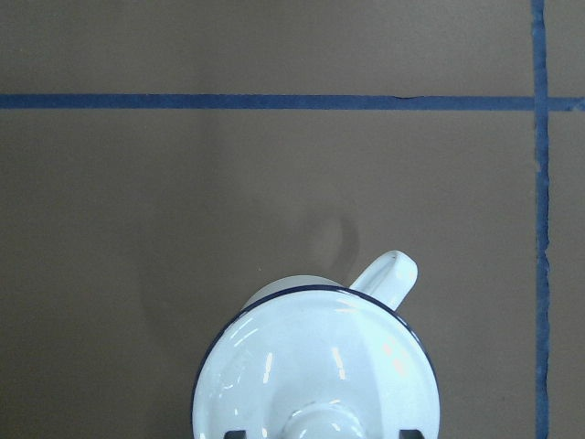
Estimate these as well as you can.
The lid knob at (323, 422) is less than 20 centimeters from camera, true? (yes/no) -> yes
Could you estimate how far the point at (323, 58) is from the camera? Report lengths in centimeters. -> About 29.1 centimeters from the camera.
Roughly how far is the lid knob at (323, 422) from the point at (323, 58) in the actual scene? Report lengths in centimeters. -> Roughly 22.8 centimeters.
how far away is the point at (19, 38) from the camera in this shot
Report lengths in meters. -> Around 0.284 meters.
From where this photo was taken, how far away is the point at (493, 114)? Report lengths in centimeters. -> Looks like 29.4 centimeters.
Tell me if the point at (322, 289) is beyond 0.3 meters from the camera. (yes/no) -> no
